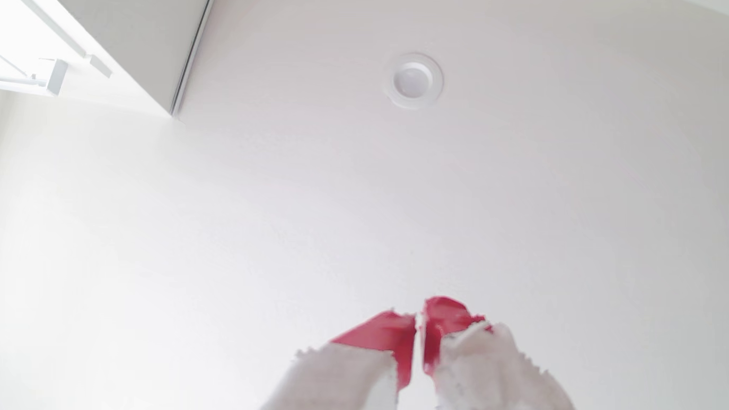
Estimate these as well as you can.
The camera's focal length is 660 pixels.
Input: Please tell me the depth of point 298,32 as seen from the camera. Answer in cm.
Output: 178.3 cm
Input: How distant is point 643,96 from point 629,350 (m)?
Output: 0.708 m
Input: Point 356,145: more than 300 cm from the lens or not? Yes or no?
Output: no
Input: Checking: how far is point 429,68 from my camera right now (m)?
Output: 1.735 m
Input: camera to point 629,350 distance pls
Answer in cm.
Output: 160.2 cm
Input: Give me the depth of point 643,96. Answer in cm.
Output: 167.9 cm
